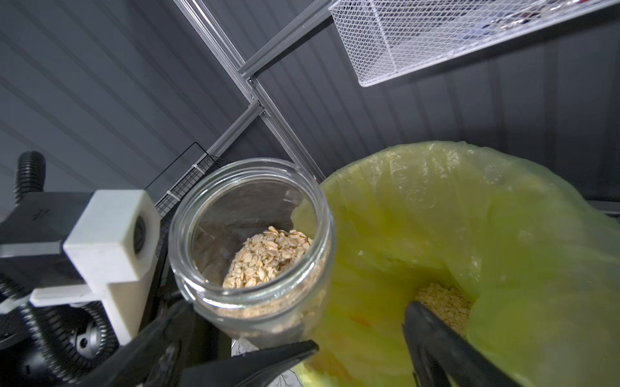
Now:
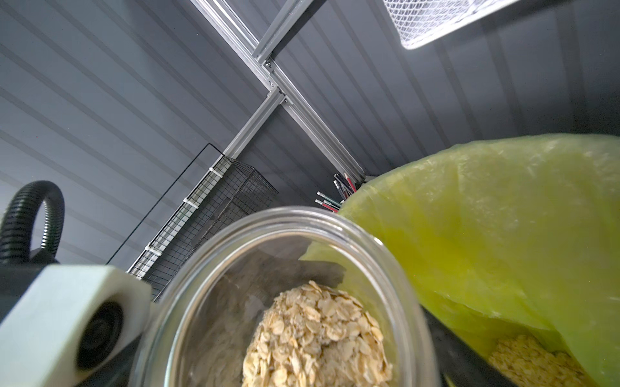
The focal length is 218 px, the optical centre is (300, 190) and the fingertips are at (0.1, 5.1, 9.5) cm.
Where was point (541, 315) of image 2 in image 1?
[439, 258]
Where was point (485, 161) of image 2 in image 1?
[405, 156]
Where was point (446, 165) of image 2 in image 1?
[383, 158]
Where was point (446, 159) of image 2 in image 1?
[383, 155]
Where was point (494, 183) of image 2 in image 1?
[410, 169]
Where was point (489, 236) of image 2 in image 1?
[409, 205]
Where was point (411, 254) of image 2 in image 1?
[363, 222]
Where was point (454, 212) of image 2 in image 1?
[389, 189]
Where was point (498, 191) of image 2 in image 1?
[415, 175]
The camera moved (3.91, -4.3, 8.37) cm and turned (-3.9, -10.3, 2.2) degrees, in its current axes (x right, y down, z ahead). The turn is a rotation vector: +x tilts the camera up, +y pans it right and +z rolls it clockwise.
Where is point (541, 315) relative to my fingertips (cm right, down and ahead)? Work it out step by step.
In image 1: (439, 258)
Lens distortion: small
Without the rotation = (439, 258) rotated by (3.9, 10.3, -2.2) degrees = (501, 244)
Shift in y = 244 - 315 = -71 px
Pixels from centre = 244 - 190 = 54 px
Depth = (focal length * move down - pixels from centre * move ahead) / shift = (218 * (-4.3) - 54 * 8.37) / (-71) = (-937.4 - 451.98) / (-71) = -1389.38 / (-71) = 19.6 cm
Right of the camera: about 21.8 cm
Down from the camera: about 10.6 cm
From the fingertips = (right, down, depth) - fingertips = (21.8, 10.6, 19.6) - (0.1, 5.1, 9.5) = (21.7, 5.5, 10.1) cm
Is that point where the fingertips would close? no
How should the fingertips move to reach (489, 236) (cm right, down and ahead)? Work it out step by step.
In image 1: (409, 205)
Lens distortion: small
Without the rotation = (409, 205) rotated by (3.9, 10.3, -2.2) degrees = (463, 185)
Shift in y = 185 - 236 = -51 px
Pixels from centre = 185 - 190 = -5 px
Depth = (focal length * move down - pixels from centre * move ahead) / shift = (218 * (-4.3) - (-5) * 8.37) / (-51) = (-937.4 - (-41.85)) / (-51) = -895.55 / (-51) = 17.6 cm
Right of the camera: about 15.4 cm
Down from the camera: about 3.5 cm
From the fingertips = (right, down, depth) - fingertips = (15.4, 3.5, 17.6) - (0.1, 5.1, 9.5) = (15.3, -1.6, 8.1) cm
Is that point where the fingertips would close? no
